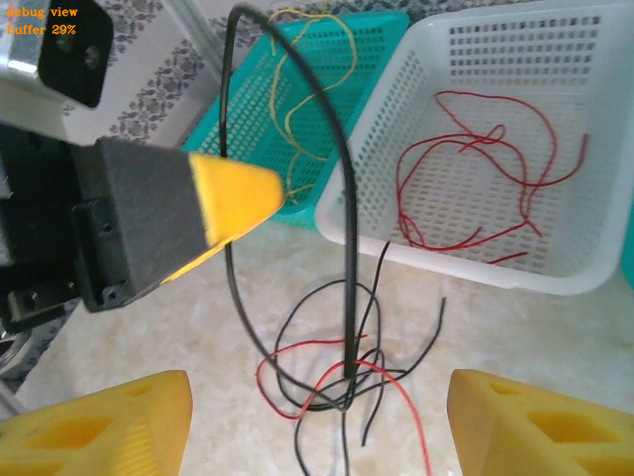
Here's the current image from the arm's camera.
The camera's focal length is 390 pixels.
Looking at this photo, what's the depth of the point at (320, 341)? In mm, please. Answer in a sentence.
The estimated depth of the point at (320, 341) from the camera is 450 mm.
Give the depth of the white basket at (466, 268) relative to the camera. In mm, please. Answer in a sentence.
The camera is separated from the white basket at (466, 268) by 321 mm.
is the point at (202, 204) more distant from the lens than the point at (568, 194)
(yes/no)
No
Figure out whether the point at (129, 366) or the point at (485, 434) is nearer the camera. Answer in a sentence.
Of the point at (485, 434) and the point at (129, 366), the shallower in depth is the point at (485, 434).
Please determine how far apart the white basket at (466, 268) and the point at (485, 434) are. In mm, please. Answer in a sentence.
Taking depth into account, the white basket at (466, 268) and the point at (485, 434) are 261 mm apart.
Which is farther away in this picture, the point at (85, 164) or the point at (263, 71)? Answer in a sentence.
Of the point at (85, 164) and the point at (263, 71), the one with the larger depth is the point at (263, 71).
